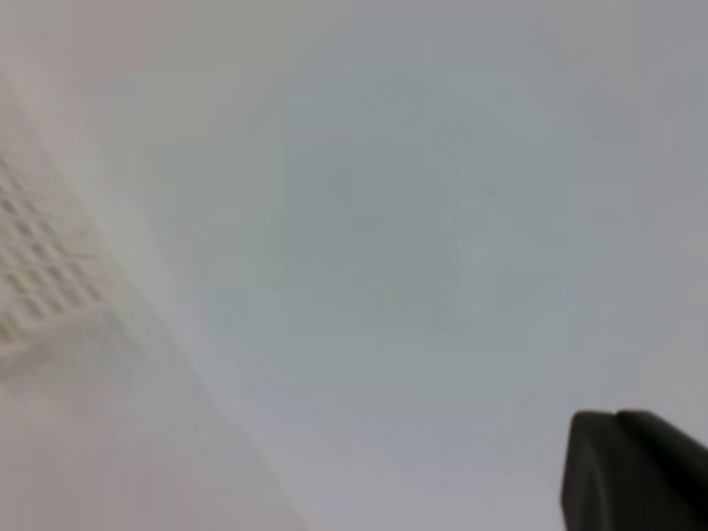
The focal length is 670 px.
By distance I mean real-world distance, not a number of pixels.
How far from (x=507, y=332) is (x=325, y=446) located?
18.9 centimetres

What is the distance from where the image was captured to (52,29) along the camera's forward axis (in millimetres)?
591

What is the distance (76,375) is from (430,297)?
278 millimetres

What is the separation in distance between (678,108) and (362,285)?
260 mm

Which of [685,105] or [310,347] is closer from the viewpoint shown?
[685,105]

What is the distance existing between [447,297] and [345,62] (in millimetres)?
200

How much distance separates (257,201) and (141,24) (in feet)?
0.57

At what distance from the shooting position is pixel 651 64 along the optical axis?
43.9cm

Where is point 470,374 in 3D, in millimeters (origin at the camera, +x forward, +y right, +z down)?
(544, 104, 72)

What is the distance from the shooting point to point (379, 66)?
51.1 centimetres

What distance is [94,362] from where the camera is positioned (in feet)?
1.74

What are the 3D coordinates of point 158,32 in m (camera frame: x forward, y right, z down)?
(0.563, -0.152, -0.210)

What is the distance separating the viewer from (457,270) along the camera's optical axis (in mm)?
530

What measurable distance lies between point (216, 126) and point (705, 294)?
1.300 ft

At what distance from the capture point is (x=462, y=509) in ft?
1.86

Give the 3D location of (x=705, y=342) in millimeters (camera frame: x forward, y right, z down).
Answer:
(462, 247, 39)

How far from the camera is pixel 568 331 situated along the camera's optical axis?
1.667 feet

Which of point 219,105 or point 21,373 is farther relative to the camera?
point 219,105

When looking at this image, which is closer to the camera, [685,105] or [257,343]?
[685,105]

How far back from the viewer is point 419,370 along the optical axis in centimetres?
55.6

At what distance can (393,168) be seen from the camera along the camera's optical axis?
0.53 meters
